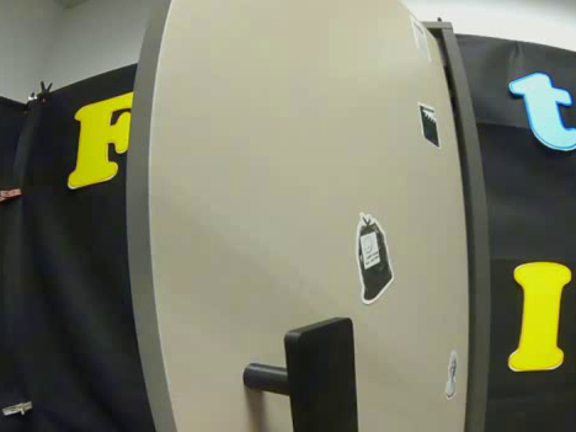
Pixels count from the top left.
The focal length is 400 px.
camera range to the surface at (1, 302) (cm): 90.0
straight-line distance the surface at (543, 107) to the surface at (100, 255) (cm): 121.4
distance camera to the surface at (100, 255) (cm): 95.7
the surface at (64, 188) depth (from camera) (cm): 101.0
